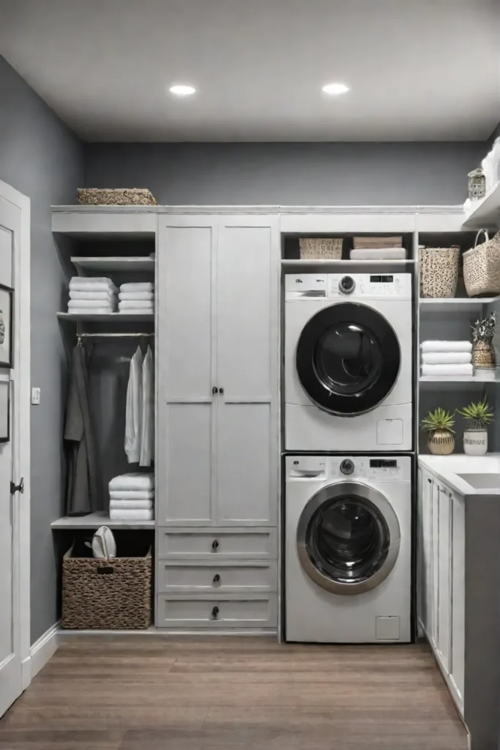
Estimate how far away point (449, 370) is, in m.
3.691
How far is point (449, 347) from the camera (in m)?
3.717
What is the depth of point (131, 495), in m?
3.783
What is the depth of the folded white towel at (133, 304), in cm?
384.6
